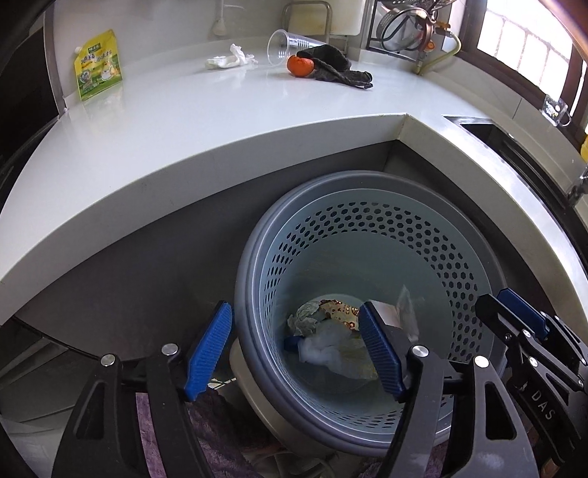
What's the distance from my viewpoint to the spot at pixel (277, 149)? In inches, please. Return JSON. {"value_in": 6.2}
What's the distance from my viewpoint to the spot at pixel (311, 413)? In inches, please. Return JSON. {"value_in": 4.0}
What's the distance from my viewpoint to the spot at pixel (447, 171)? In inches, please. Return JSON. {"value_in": 7.8}
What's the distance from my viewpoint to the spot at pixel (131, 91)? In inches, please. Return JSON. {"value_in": 9.6}
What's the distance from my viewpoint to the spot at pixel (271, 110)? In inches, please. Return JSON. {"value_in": 6.5}
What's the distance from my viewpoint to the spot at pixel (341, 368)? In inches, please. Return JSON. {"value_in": 12.5}
